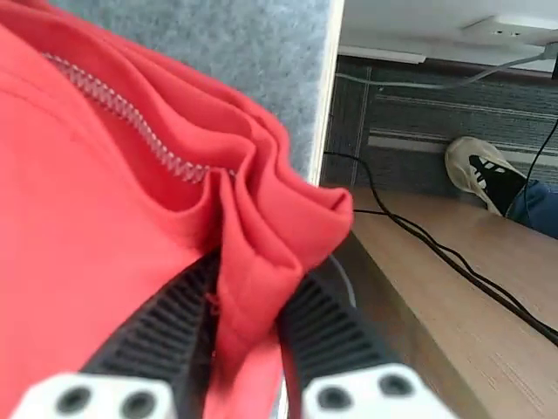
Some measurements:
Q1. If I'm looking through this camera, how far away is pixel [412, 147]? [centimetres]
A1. 97.4 centimetres

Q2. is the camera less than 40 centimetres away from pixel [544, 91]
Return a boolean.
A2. False

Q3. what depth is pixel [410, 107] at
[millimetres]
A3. 943 millimetres

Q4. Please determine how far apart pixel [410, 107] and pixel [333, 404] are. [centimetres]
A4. 96.0 centimetres

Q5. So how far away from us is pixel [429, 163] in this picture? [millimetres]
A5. 984 millimetres

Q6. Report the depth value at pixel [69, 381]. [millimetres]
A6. 75 millimetres

